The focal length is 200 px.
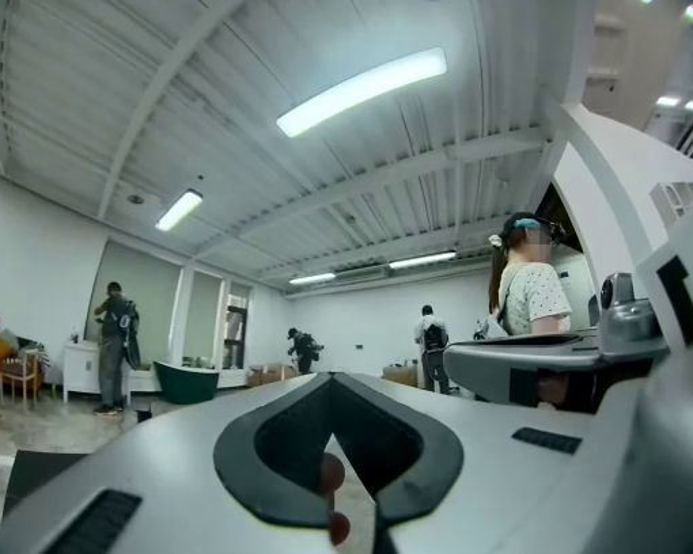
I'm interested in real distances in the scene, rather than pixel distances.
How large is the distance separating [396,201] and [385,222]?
482mm

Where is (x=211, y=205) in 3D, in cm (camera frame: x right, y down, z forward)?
(-180.6, -95.8, 233.0)

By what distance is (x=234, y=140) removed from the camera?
149.9cm

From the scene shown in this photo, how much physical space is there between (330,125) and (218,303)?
4.243 meters

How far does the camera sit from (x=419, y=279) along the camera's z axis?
445.2cm

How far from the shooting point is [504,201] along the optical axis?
245.7 cm

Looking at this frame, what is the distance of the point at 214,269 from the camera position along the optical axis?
4.001m

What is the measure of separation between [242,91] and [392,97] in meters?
1.145

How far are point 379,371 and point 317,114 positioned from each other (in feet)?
15.603

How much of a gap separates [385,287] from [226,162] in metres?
4.083

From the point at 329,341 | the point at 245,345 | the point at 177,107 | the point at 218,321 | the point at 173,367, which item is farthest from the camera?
the point at 329,341

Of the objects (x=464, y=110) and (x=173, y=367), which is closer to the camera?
(x=464, y=110)

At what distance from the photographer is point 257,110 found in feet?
4.179

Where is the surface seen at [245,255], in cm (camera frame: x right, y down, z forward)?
(-208.1, -42.9, 391.1)

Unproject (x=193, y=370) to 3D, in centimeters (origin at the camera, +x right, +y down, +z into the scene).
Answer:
(-263.4, 166.2, 286.9)

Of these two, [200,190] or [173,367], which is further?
[173,367]

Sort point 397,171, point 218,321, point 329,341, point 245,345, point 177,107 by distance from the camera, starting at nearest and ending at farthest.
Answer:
point 177,107
point 397,171
point 218,321
point 245,345
point 329,341

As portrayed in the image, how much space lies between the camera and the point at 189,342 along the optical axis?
130.31 inches

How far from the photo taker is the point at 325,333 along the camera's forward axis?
206.49 inches

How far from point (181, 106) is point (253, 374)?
4.939m

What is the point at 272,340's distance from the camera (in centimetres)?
523.4

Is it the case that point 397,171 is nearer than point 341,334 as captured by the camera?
Yes

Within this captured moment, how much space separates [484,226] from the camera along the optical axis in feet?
9.470
